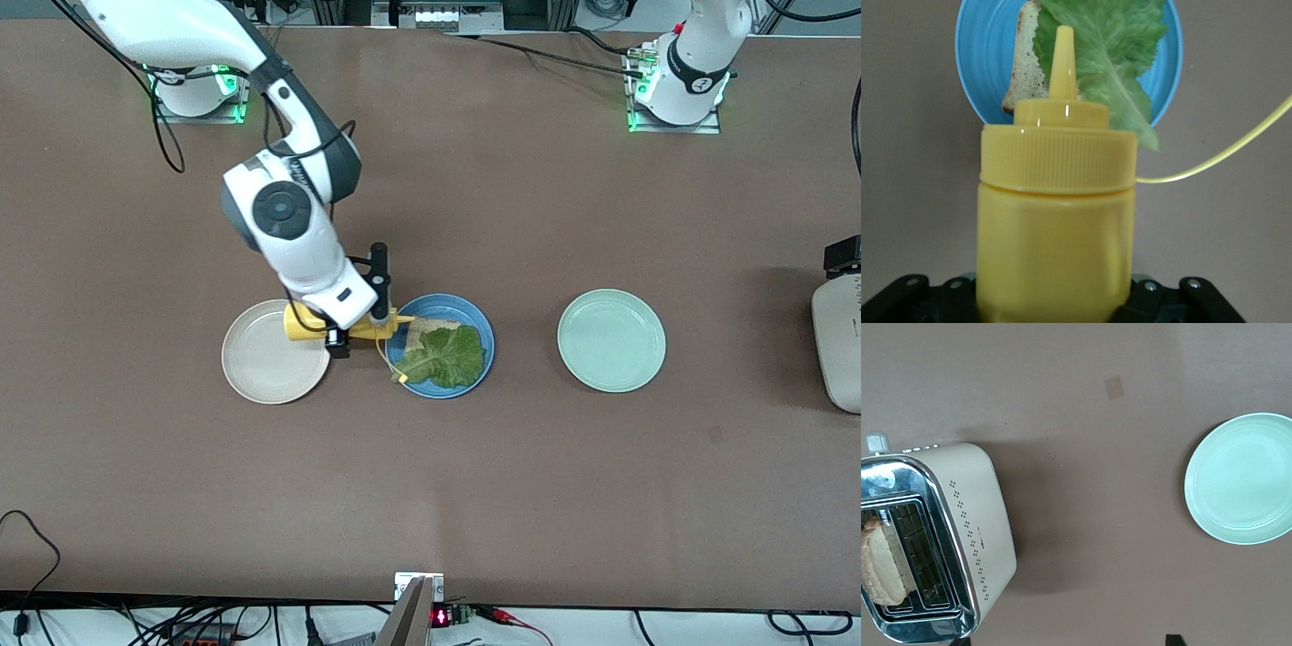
From fingertips to the toaster seen at column 979, row 525, what's the distance? Answer: 12.4 inches.
